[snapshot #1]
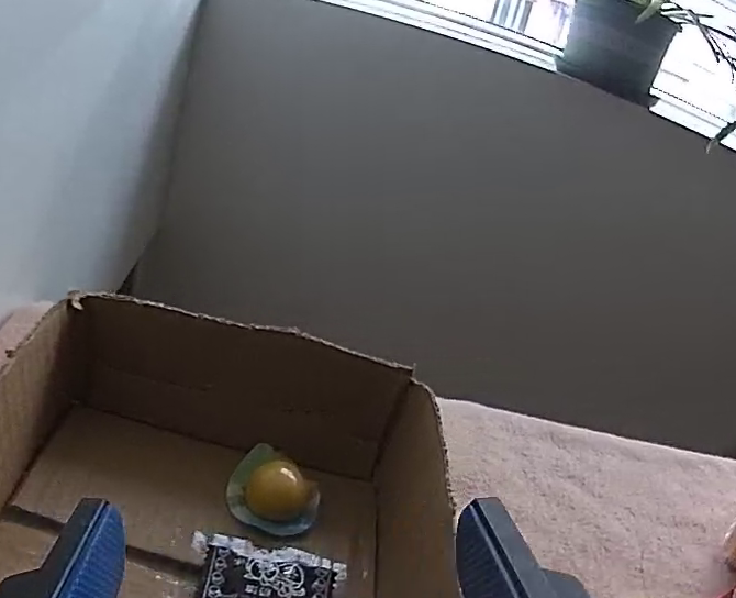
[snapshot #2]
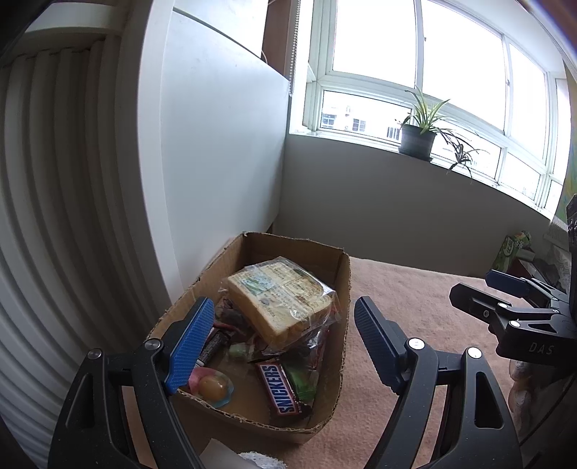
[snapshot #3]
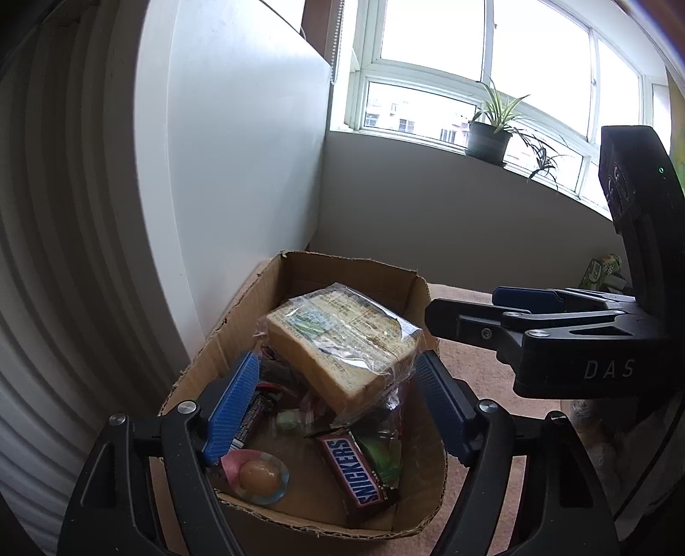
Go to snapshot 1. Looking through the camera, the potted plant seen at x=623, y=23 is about 28.8 inches away.
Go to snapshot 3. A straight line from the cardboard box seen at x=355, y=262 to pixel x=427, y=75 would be 55.5 inches long.
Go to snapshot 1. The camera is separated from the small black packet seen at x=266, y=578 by 9.1 inches.
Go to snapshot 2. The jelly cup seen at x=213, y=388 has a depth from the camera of 6.5 inches.
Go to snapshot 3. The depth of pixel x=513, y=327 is 3.1 inches.
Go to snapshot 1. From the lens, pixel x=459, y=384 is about 36.6 inches away.
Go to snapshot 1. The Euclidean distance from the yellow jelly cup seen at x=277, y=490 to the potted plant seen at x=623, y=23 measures 28.1 inches.
